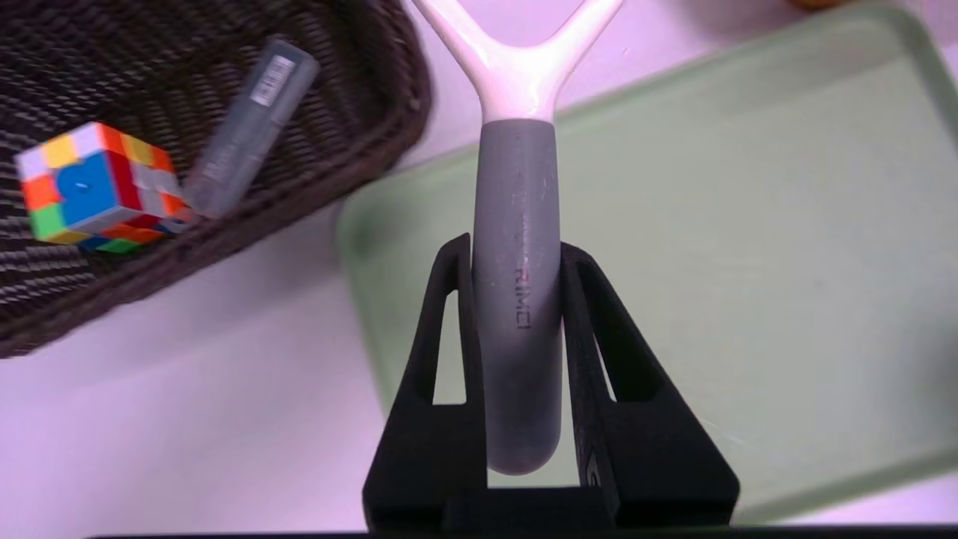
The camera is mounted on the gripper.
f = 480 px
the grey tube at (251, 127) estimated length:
13 cm
